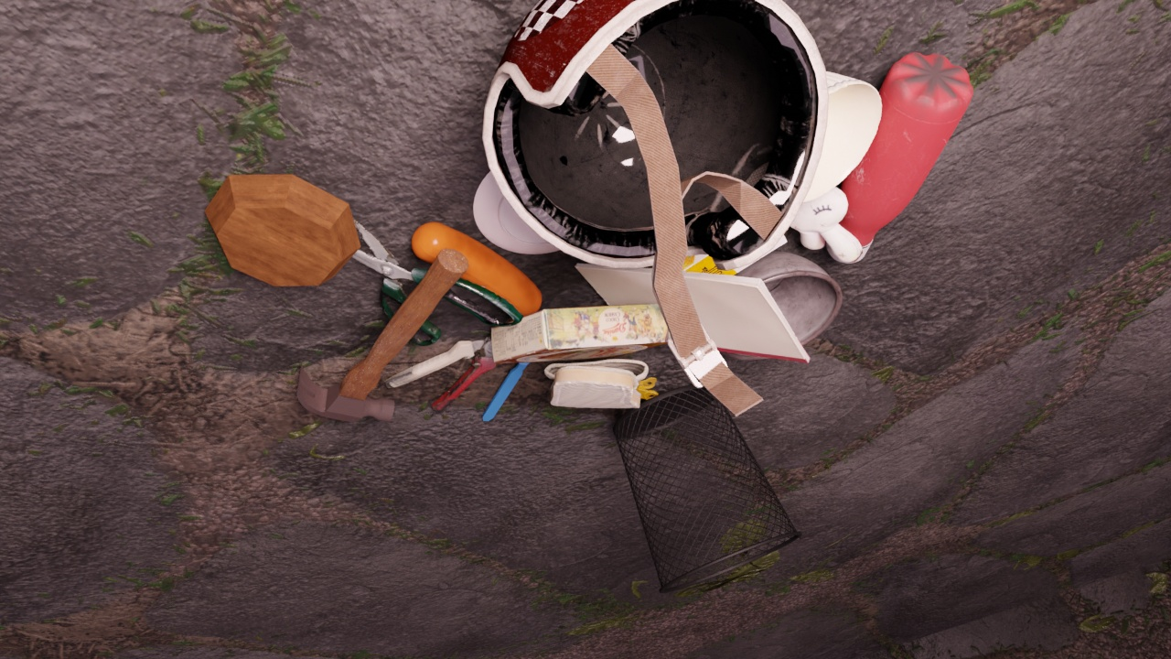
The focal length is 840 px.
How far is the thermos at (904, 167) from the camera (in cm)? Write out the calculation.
Opposite edges: (967, 71), (855, 261)
Real span across the view ≈ 21.2 cm
Span in pixels = √((967 - 855)² + (261 - 71)²) = 221 px
Distance = focal length · real span / span in pixels = 840 · 21.2 / 221 = 80.6 cm
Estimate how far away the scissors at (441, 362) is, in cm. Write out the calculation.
Opposite edges: (392, 387), (488, 338)
Real span across the view ≈ 12.1 cm
Span in pixels = √((488 - 392)² + (387 - 338)²) = 108 px
Distance = focal length · real span / span in pixels = 840 · 12.1 / 108 = 94.1 cm
